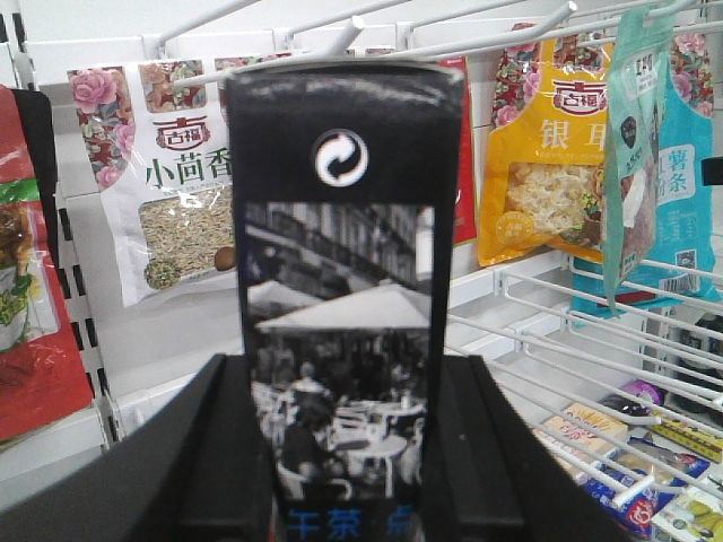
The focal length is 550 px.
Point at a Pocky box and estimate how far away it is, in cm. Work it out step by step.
Location: (345, 147)
Edges: (241, 299), (445, 299)
Apparent size = 445 − 241 = 204 px
Real size ≈ 3.1 cm
Distance = focal length × real size ÷ apparent size = 550 × 3.1 ÷ 204 = 8.4 cm
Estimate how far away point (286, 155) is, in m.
0.08
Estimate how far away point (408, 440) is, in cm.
9.2
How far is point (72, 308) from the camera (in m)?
0.47
